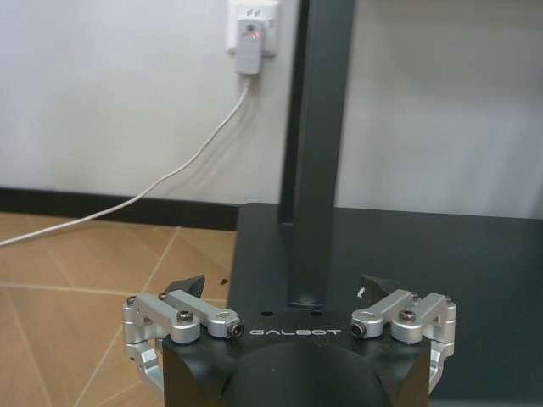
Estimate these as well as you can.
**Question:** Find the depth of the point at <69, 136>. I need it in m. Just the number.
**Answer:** 0.62

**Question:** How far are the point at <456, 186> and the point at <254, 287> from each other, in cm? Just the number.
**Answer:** 49

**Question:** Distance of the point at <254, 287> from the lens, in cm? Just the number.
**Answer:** 39

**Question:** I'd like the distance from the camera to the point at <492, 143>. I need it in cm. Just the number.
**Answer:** 62

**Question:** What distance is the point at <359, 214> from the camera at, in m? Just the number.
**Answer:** 0.61

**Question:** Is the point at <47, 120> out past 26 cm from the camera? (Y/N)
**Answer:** Y

